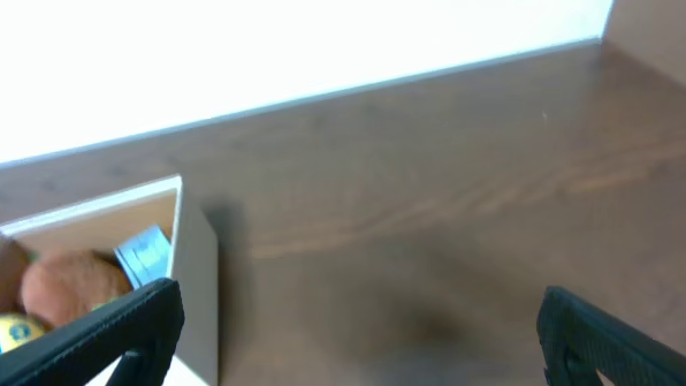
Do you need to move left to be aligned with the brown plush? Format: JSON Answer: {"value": true}
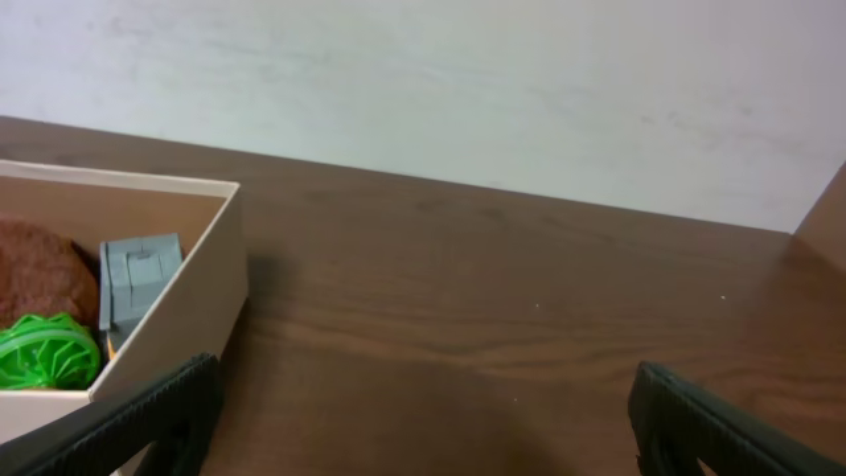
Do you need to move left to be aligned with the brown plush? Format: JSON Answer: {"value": true}
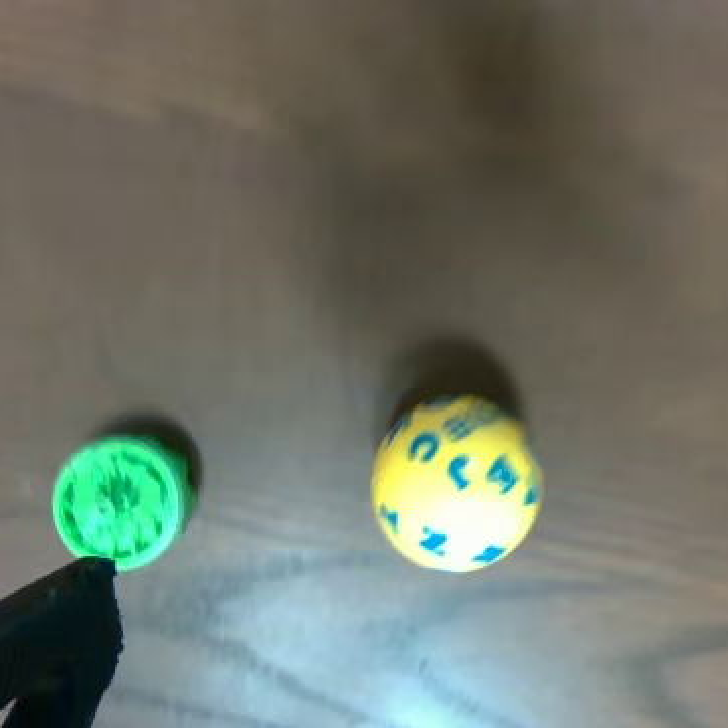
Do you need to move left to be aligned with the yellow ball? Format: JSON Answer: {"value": false}
